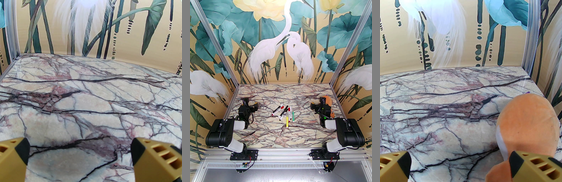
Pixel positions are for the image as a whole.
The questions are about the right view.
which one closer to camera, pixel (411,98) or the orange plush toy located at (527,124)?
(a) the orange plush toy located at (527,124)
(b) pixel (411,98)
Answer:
a
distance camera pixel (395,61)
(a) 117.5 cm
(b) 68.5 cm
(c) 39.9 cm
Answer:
c
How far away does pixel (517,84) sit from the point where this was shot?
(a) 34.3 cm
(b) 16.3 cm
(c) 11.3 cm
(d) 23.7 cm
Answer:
a
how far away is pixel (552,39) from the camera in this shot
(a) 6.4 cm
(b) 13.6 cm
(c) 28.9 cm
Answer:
c
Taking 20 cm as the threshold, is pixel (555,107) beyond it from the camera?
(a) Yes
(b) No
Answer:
a
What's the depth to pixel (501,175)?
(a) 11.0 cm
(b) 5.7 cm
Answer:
a
